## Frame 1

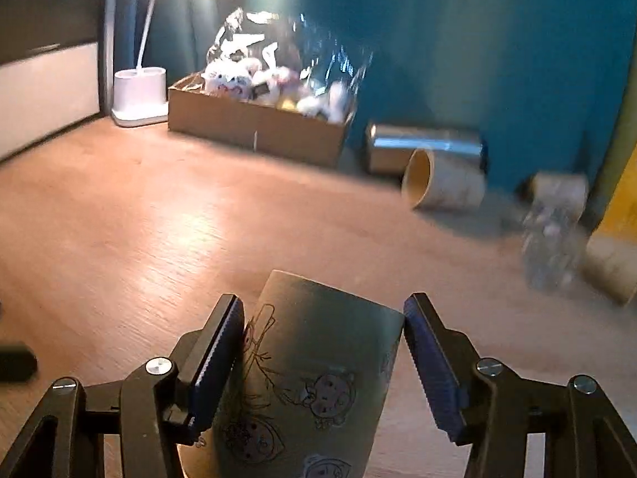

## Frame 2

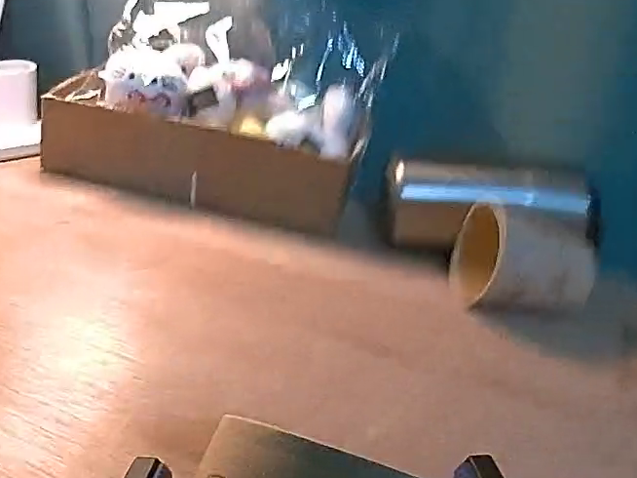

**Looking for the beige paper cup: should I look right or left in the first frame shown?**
right

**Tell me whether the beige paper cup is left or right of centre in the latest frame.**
right

